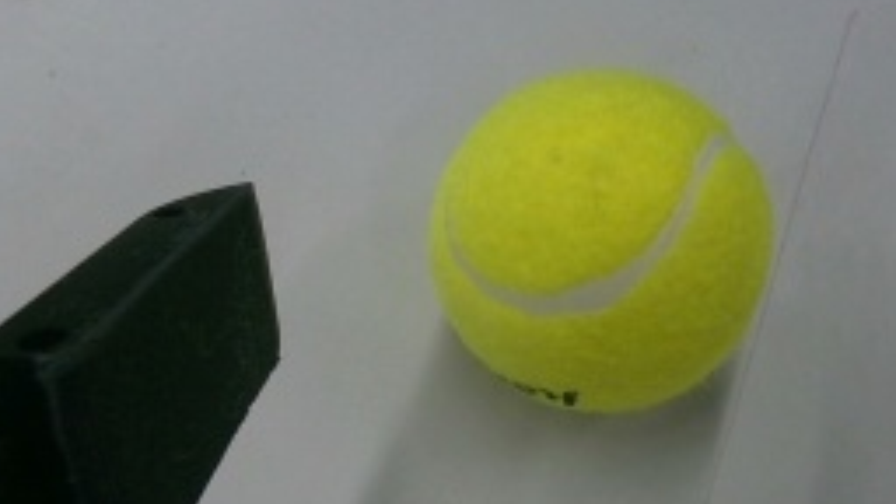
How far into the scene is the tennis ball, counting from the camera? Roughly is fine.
Approximately 5 inches.
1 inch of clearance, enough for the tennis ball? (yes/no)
No.
